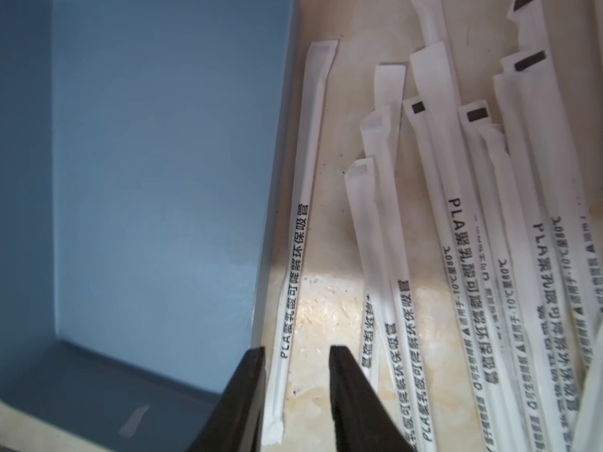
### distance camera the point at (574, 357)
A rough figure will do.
5 inches.

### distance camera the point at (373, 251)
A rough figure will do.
6 inches.

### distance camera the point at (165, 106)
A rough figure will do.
6 inches.

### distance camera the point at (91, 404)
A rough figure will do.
7 inches.

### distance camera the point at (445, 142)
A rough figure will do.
5 inches.

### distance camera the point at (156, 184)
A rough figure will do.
6 inches.

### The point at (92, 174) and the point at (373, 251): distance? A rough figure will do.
About 7 inches apart.

